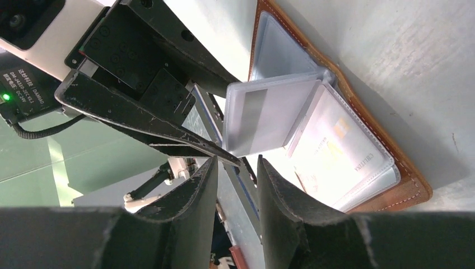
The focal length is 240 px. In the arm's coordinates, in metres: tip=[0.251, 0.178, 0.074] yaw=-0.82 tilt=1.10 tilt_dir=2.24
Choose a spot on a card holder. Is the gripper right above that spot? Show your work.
Card holder: pixel (411, 191)
Where the gripper would land: (306, 133)
Error right in the image ≈ 0.066 m
Error up in the image ≈ 0.024 m (measured parallel to the ground, though from here the point appears below the landing spot)
Image right, in the arm's axes = (cos(yaw), sin(yaw)) = (cos(-0.82), sin(-0.82)) = (0.682, -0.731)
Image up, in the arm's axes = (-sin(yaw), cos(yaw)) = (0.731, 0.682)
Move = error right × image right + error up × image up = 0.066 × (0.682, -0.731) + 0.024 × (0.731, 0.682) = (0.063, -0.032) m
New position = tip + move = (0.251, 0.178) + (0.063, -0.032) = (0.314, 0.146) m
Length of the move = √(0.063² + (-0.032)²) = 0.071 m
Lined up (within 0.02 m)? 0.071 ≥ 0.02, so no
